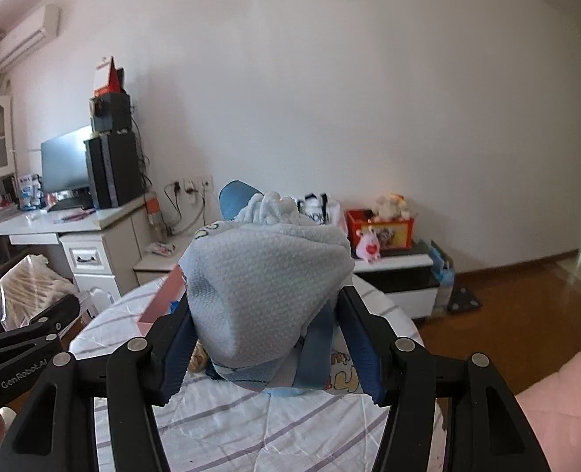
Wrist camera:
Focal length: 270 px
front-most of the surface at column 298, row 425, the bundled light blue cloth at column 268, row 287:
the bundled light blue cloth at column 268, row 287
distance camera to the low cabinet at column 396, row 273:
126 centimeters
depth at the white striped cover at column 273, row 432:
24 centimeters
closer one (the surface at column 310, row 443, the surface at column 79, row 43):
the surface at column 310, row 443
